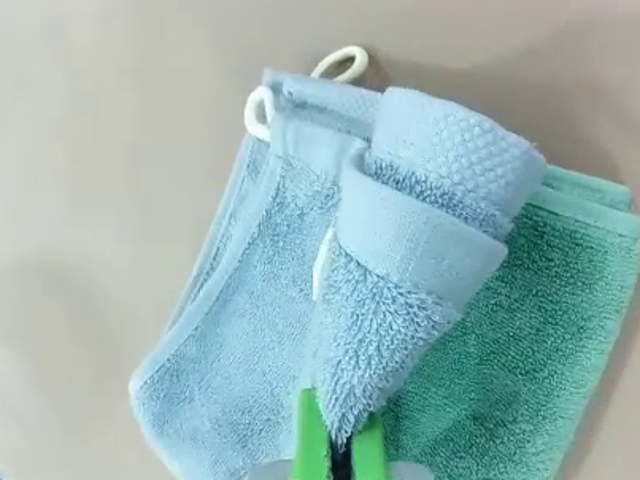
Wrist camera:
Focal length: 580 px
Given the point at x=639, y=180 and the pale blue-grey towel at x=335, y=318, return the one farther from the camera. The point at x=639, y=180.
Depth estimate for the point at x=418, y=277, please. 0.127 m.
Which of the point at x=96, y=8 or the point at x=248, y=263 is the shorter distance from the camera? The point at x=248, y=263.
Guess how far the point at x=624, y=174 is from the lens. 0.200 m.
